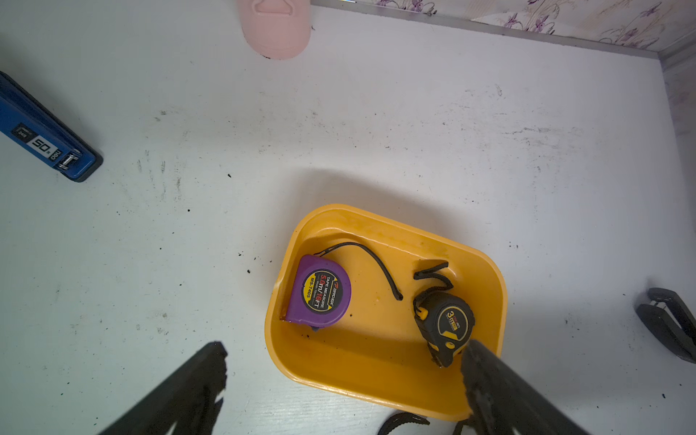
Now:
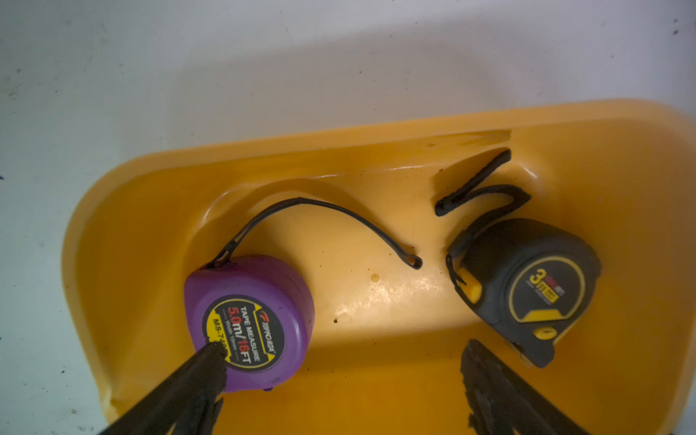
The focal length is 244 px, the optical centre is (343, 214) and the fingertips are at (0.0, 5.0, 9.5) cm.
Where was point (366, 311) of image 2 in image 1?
[368, 316]
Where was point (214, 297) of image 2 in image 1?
[317, 267]
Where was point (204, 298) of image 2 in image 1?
[312, 266]
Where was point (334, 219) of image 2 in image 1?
[368, 261]
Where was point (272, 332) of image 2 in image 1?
[336, 294]
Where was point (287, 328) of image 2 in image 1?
[344, 295]
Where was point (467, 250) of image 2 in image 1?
[423, 299]
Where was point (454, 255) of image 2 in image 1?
[418, 300]
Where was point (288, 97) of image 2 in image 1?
[368, 203]
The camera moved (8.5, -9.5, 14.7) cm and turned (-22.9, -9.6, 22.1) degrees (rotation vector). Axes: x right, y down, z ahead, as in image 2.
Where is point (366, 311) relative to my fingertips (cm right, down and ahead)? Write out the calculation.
Match in image 1: (368, 316)
Lens distortion: small
Without the rotation = (368, 316) rotated by (22.9, 9.6, -22.1) degrees = (424, 193)
Disparity in y = 193 - 311 = -118 px
Pixels from centre = 193 - 214 = -21 px
Depth = (focal length · move down - pixels from centre · move ahead) / disparity = (244 · (-9.5) - (-21) · 14.7) / (-118) = (-2318 - (-308.7)) / (-118) = -2009.3 / (-118) = 17.0 cm
Right of the camera ≈ 1.6 cm
Down from the camera ≈ 6.3 cm
From the fingertips = (right, down, depth) - fingertips = (1.6, 6.3, 17.0) - (0.0, 5.0, 9.5) = (1.6, 1.3, 7.5) cm
Is that point where the fingertips would close? no
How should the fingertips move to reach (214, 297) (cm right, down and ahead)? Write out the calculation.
Match in image 1: (317, 267)
Lens distortion: small
Without the rotation = (317, 267) rotated by (22.9, 9.6, -22.1) degrees = (360, 168)
Disparity in x = 360 - 214 = 146 px
Pixels from centre = 360 - 343 = 17 px
Depth = (focal length · move right - pixels from centre · move ahead) / disparity = (244 · 8.5 - 17 · 14.7) / 146 = (2074 - 249.9) / 146 = 1824.1 / 146 = 12.5 cm
Right of the camera ≈ -6.6 cm
Down from the camera ≈ 4.0 cm
From the fingertips = (right, down, depth) - fingertips = (-6.6, 4.0, 12.5) - (0.0, 5.0, 9.5) = (-6.6, -1.0, 3.0) cm
Is that point where the fingertips would close? no
